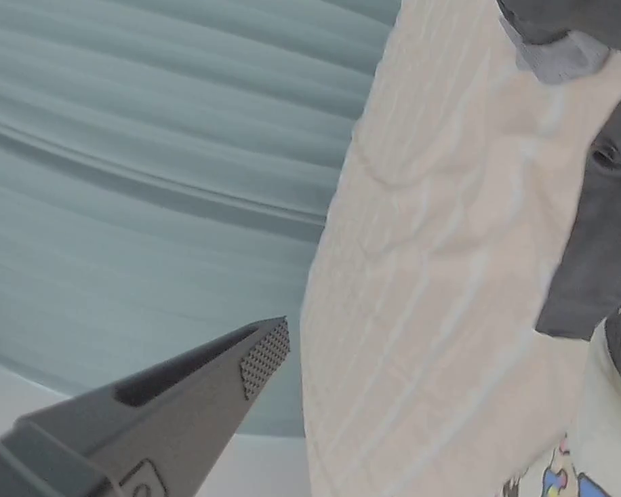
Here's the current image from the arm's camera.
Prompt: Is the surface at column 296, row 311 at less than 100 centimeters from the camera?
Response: No

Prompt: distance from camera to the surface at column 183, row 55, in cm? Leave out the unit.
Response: 110.4

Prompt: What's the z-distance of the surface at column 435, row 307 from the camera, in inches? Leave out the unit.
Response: 13.8

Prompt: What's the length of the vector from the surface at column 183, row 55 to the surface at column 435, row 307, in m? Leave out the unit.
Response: 1.169

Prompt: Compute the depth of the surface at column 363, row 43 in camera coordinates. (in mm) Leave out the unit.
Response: 1056

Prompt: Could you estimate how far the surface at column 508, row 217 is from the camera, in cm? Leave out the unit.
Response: 23.7

